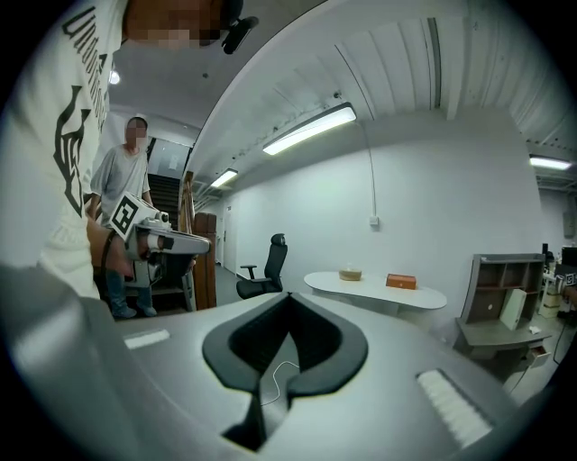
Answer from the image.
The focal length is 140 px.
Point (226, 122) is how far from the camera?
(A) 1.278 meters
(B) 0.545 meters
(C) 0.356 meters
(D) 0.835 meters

A

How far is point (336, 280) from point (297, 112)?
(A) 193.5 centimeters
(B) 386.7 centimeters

A

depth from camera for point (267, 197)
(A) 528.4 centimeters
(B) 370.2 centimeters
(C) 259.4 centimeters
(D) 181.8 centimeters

C

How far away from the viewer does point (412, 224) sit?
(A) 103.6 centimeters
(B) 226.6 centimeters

A

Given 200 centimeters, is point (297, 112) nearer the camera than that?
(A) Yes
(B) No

A

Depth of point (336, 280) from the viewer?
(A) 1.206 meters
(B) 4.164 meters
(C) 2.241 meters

A

